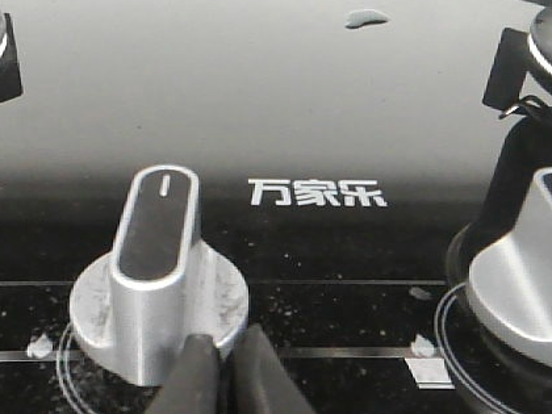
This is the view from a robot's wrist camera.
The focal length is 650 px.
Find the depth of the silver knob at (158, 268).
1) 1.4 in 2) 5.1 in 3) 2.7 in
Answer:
2)
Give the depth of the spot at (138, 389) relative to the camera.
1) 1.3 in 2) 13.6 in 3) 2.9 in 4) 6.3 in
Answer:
4)
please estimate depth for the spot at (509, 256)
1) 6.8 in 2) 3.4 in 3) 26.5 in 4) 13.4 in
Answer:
1)
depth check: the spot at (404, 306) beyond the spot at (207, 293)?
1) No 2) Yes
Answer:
2)
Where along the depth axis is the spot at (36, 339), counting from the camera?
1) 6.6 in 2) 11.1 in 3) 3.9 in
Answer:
1)
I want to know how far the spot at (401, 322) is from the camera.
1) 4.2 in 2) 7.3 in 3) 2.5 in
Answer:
2)
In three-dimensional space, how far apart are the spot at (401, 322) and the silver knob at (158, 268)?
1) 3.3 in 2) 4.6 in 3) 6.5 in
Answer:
1)
